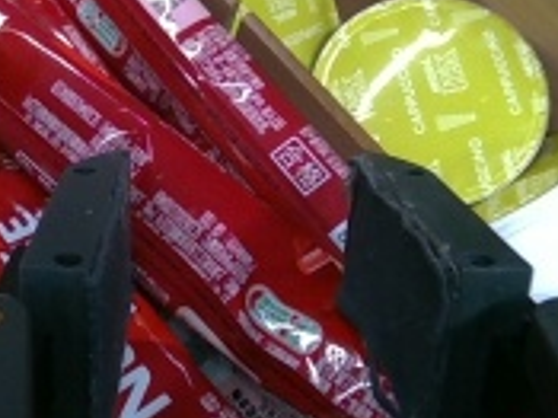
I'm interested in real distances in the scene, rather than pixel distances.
Question: Compute the norm of the vector from the spot at (33,279) to the spot at (409,132). No need to be exact.
Answer: The segment joining the spot at (33,279) and the spot at (409,132) has a length of 11 centimetres.

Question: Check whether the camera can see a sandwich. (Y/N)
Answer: N

Question: Can the camera see the yellow-lidded capsules right now? (Y/N)
Answer: Y

Question: Let me check the distance from the spot at (247,282) to the spot at (263,43). No need to be exact.
Answer: The spot at (247,282) and the spot at (263,43) sit about 5 centimetres from each other.

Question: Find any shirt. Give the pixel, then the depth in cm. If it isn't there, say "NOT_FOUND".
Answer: NOT_FOUND

